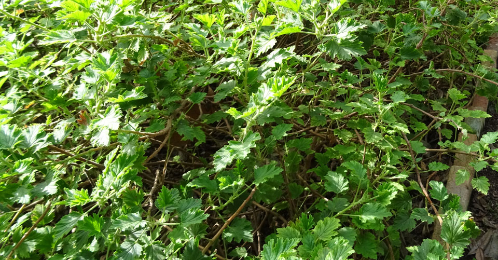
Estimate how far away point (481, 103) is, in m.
2.54
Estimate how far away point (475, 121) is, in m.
2.37
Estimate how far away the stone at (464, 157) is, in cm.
220.1
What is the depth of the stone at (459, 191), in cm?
201.0
